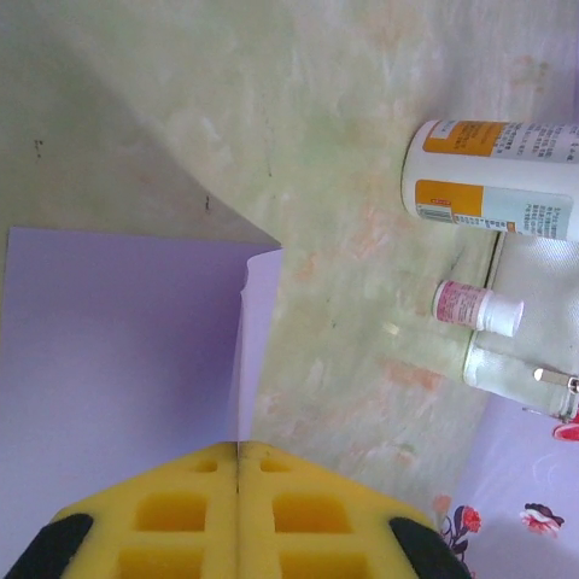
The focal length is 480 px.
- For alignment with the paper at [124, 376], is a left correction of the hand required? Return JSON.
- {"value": true}
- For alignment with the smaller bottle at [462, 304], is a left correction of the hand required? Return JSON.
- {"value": false}
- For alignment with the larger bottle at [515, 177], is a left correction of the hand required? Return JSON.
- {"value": false}
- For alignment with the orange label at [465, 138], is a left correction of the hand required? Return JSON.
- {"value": false}
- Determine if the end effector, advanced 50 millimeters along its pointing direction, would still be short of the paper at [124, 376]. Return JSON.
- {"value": false}
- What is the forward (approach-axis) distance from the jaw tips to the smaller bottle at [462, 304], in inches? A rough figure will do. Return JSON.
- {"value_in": 8}
